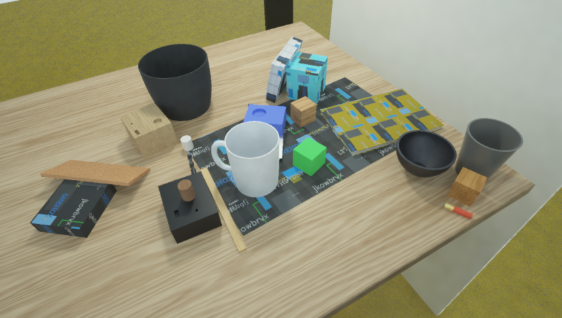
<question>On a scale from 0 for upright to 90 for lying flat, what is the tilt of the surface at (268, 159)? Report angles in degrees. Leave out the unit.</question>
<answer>1</answer>
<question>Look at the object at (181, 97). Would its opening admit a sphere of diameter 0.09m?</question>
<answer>yes</answer>
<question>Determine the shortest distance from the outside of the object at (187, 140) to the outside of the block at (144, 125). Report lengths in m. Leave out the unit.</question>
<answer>0.02</answer>
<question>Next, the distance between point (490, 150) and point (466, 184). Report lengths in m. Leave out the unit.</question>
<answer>0.07</answer>
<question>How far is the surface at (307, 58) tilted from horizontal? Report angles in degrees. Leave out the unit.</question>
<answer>0</answer>
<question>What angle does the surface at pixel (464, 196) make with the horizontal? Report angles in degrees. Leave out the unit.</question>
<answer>90</answer>
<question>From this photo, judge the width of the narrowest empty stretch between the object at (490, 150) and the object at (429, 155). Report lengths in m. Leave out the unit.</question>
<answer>0.01</answer>
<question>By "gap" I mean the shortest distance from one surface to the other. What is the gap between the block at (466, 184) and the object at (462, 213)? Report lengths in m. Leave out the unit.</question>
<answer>0.02</answer>
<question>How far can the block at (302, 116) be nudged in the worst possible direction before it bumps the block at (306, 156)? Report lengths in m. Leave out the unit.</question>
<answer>0.08</answer>
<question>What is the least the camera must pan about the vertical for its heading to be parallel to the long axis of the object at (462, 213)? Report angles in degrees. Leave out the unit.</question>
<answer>54</answer>
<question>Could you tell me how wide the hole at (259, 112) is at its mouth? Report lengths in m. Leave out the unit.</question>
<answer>0.03</answer>
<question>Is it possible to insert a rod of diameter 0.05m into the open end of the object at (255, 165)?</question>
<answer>yes</answer>
